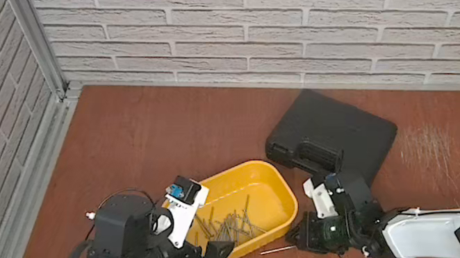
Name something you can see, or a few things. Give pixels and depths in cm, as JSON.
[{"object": "black plastic tool case", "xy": [320, 134], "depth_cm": 108.6}]
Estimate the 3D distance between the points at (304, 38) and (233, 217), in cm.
44.9
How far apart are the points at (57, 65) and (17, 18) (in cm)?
16.0
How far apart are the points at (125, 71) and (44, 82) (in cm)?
19.2
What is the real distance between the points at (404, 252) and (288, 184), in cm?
31.5
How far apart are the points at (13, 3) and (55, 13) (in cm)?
9.0
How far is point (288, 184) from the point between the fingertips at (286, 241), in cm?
10.8
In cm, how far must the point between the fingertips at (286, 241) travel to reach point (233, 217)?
11.4
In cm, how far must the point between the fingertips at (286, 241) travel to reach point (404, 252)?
30.7
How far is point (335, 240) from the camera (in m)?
0.85
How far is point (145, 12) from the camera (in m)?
1.10
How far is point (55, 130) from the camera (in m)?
1.17
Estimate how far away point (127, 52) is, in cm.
119.2
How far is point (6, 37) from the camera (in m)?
1.04
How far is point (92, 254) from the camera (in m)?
0.59
